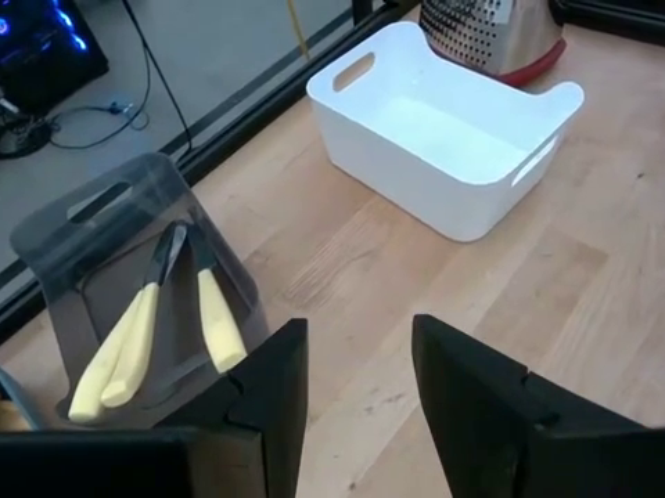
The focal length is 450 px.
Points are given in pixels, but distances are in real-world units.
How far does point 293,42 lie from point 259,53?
16.9 cm

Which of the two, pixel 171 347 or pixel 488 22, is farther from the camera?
pixel 488 22

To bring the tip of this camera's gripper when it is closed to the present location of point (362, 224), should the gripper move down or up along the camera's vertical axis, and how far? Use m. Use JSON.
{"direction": "up", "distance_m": 0.042}

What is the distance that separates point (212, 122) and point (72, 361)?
1681 millimetres

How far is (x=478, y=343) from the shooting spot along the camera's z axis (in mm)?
89

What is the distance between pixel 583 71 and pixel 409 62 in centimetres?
19.1

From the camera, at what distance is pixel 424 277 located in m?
0.36

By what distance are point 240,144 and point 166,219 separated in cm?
12.0

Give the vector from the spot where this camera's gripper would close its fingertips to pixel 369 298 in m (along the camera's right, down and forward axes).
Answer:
(0.023, 0.019, 0.249)

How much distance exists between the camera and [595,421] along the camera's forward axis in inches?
2.35

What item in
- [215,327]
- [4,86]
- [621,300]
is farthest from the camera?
[4,86]

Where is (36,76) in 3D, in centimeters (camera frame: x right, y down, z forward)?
(-139.7, -81.4, 204.8)

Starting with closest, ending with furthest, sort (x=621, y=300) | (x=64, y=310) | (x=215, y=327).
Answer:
(x=215, y=327), (x=621, y=300), (x=64, y=310)

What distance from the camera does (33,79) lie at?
6.716 feet

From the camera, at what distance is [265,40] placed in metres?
2.20

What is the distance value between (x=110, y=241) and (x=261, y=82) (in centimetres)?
177.0

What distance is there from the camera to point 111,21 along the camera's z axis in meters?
2.52

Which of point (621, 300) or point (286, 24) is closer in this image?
point (621, 300)

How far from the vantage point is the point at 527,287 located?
0.35 meters

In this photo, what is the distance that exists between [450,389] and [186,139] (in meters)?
1.93

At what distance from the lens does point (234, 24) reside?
2335 mm

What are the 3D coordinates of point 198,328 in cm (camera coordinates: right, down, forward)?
(-10.8, 6.4, 35.6)

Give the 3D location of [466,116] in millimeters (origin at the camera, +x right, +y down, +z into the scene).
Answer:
(131, -130, 447)

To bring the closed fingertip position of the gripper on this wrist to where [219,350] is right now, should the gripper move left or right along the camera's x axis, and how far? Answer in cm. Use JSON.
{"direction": "left", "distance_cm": 6.7}

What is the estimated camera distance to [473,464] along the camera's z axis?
7.5 cm

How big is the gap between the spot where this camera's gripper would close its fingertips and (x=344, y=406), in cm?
22.1

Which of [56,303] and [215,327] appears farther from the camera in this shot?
[56,303]
